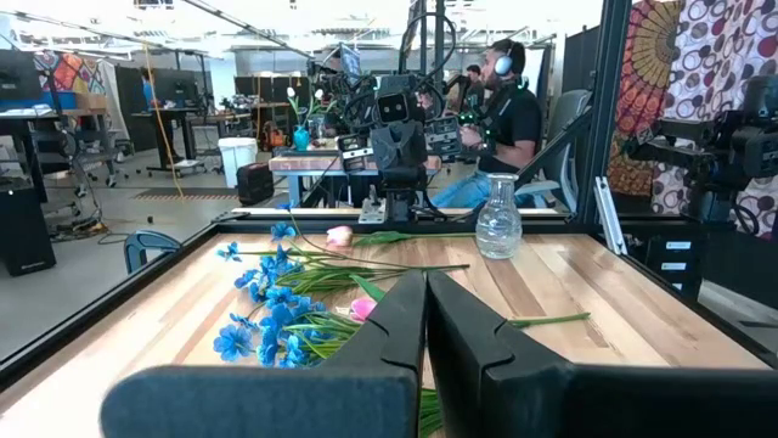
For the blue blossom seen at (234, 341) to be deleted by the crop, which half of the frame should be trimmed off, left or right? left
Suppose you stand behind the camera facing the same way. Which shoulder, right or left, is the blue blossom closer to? left
